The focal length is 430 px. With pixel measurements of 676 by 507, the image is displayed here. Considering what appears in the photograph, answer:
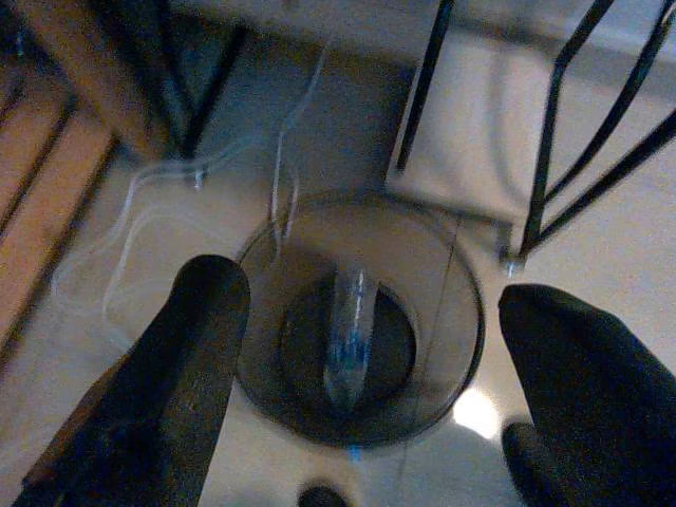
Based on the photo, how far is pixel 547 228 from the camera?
0.58m

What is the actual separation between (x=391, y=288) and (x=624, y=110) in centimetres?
36.2

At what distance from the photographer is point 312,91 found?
0.78 metres

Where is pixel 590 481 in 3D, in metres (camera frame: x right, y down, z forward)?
(0.041, 0.038, 0.070)

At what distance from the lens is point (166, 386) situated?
0.202ft

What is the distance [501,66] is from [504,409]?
1.821 ft

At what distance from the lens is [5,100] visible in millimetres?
630

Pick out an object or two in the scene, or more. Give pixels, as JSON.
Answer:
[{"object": "bin", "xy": [448, 275]}, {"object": "clear plastic bottle", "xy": [349, 334]}]

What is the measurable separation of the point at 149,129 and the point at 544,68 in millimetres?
651

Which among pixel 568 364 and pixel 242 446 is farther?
pixel 242 446

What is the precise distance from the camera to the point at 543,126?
2.258ft

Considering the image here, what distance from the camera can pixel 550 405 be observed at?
8.2 centimetres

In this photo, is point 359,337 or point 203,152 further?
point 203,152

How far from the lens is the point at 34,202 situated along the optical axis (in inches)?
23.57

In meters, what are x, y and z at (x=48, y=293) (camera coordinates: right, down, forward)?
(-0.468, 0.065, 0.677)

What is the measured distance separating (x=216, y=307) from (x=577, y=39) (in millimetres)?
754

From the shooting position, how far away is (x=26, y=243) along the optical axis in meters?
0.58

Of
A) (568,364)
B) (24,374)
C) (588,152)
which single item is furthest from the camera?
(24,374)
